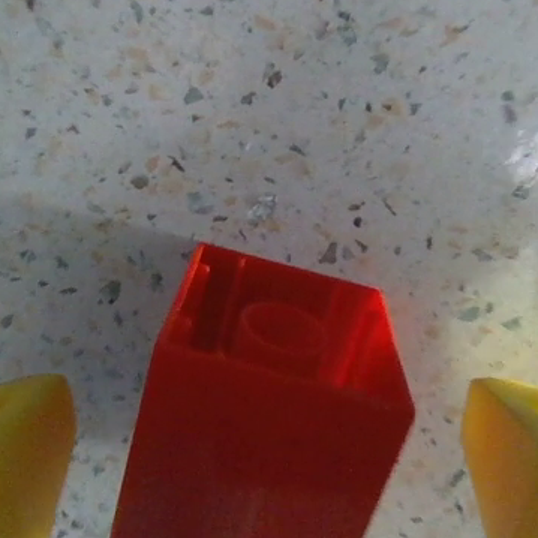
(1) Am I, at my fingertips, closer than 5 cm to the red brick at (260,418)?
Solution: Yes.
